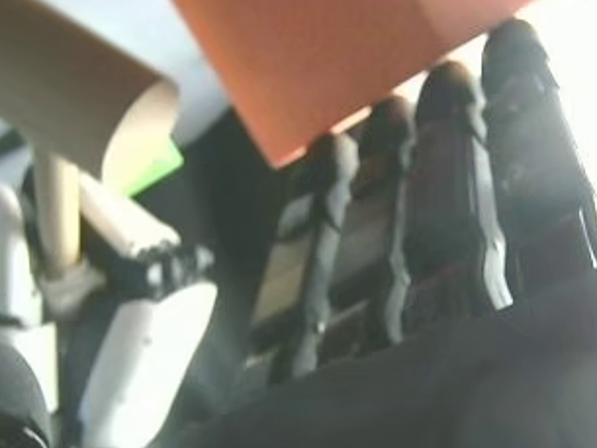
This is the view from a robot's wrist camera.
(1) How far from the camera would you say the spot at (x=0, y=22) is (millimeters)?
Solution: About 207 millimeters.
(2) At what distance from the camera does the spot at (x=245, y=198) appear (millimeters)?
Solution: 945 millimeters or so.
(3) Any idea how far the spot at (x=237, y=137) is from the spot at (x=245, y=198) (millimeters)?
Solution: 89 millimeters
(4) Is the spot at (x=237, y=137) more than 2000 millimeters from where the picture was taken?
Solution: no
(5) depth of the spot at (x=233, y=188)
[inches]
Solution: Somewhere near 37.5 inches.
